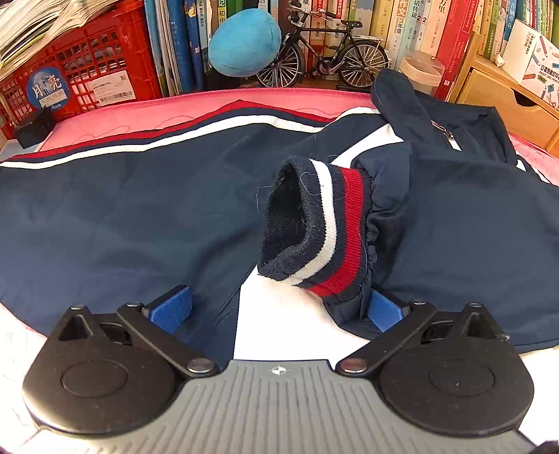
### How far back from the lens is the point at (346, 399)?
0.048 m

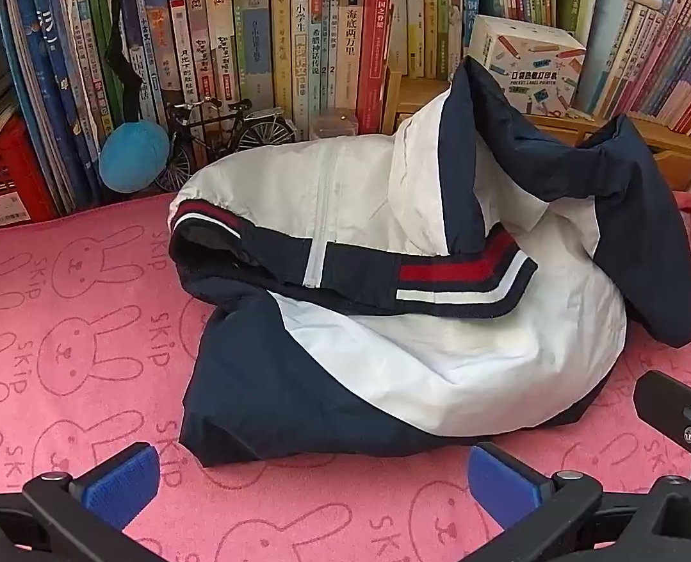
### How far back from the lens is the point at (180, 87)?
0.438 m

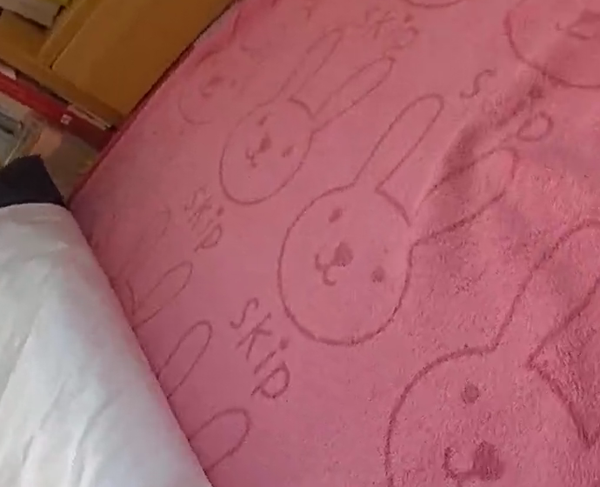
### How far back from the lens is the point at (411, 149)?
0.253 m

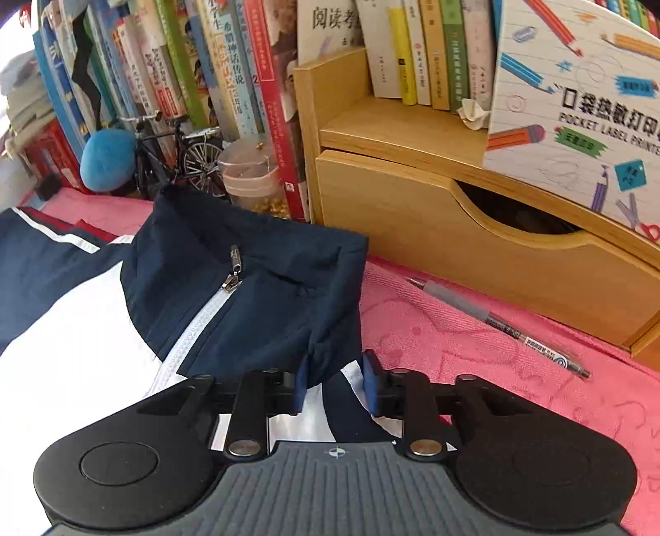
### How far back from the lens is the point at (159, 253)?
0.191 m

